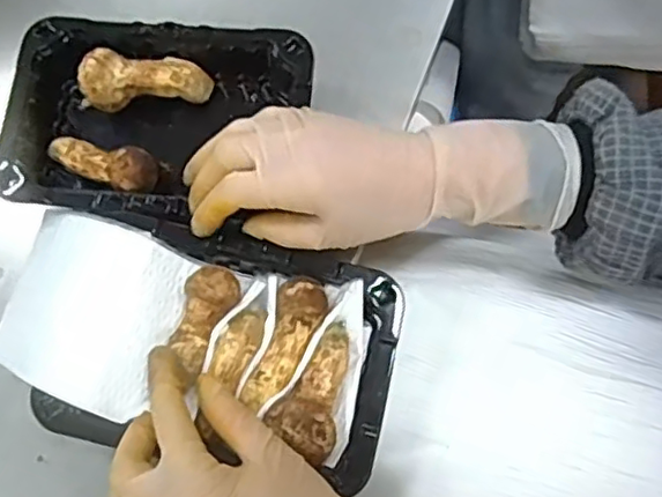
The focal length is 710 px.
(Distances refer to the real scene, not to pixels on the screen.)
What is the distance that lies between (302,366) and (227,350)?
0.041 m

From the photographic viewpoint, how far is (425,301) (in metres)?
0.445

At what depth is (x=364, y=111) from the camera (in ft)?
1.585

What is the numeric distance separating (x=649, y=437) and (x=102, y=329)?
29.9 centimetres

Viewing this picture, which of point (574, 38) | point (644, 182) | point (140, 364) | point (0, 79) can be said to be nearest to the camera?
point (644, 182)

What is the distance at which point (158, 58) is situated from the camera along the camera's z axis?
1.520ft

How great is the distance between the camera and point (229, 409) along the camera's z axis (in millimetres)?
357

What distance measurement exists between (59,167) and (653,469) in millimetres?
395

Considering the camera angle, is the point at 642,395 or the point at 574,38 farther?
the point at 574,38

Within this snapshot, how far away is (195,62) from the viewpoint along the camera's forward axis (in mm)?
469

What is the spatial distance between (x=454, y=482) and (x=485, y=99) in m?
0.514

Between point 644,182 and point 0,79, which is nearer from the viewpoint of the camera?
point 644,182

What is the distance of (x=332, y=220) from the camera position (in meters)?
0.378

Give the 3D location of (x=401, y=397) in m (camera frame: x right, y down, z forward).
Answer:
(0.042, 0.089, 0.423)

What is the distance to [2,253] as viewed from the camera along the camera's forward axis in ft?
1.490

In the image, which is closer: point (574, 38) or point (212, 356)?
point (212, 356)

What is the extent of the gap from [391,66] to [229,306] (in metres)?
0.215

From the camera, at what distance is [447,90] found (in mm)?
705

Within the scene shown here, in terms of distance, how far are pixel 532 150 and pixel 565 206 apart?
0.115 ft

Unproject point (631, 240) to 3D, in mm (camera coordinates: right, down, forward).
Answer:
(155, -4, 364)

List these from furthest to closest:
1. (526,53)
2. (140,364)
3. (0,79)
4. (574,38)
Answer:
(526,53) → (574,38) → (0,79) → (140,364)

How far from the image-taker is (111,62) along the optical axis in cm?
44.5

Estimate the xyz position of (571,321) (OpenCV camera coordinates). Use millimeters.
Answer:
(143, 44, 420)
